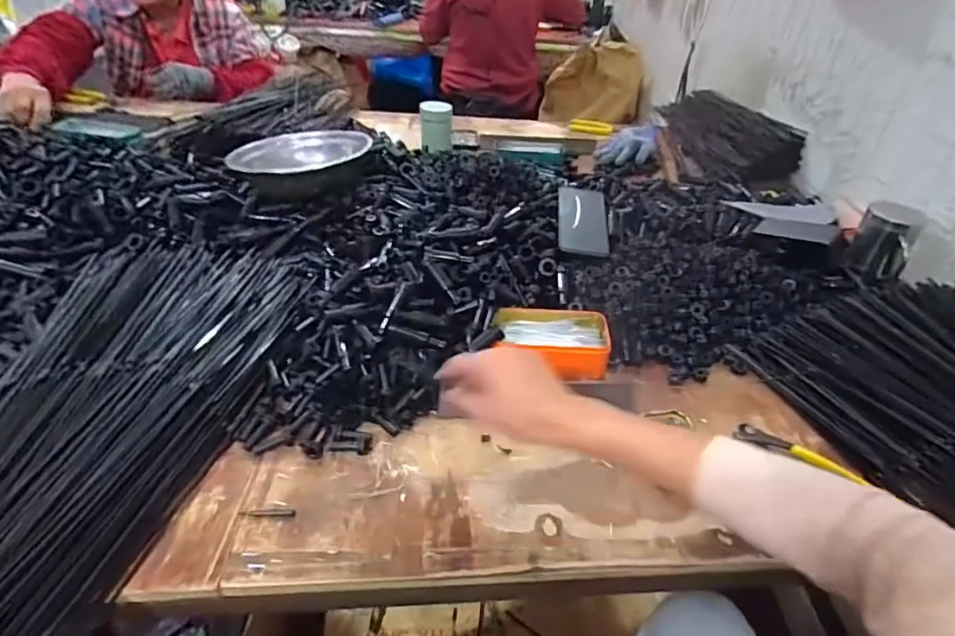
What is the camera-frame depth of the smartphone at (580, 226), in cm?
82.8
